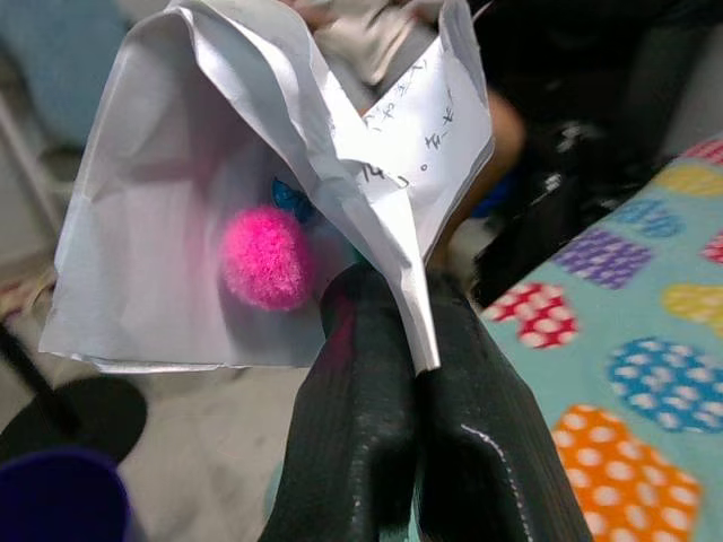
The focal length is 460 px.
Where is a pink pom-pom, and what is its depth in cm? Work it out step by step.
Location: (266, 258)
Endpoints: (268, 206), (268, 311)
Size in the image = 311 - 206 = 105 px
Real size ~ 2.4 cm
Distance = focal length * real size / size in the image = 460 * 2.4 / 105 = 10.5 cm
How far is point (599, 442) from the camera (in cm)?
45.8
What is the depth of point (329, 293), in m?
0.081
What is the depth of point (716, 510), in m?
0.402
